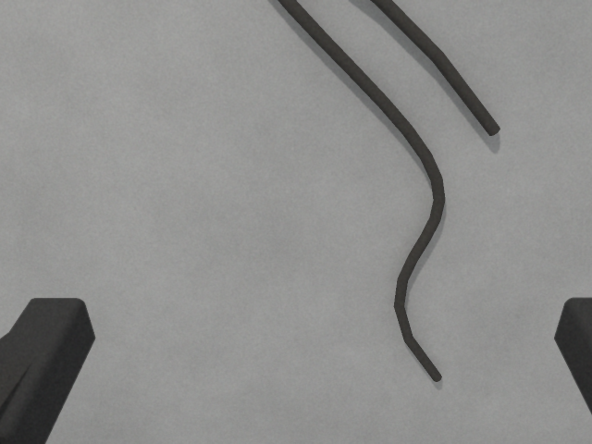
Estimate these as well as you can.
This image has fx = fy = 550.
Of the surface at (252, 113) and the surface at (499, 430), the lower depth value goes to the surface at (252, 113).
The camera sees the surface at (499, 140) at a depth of one hundred ninety-two millimetres.
Measured from the camera, the surface at (378, 239) is two hundred fourteen millimetres away.
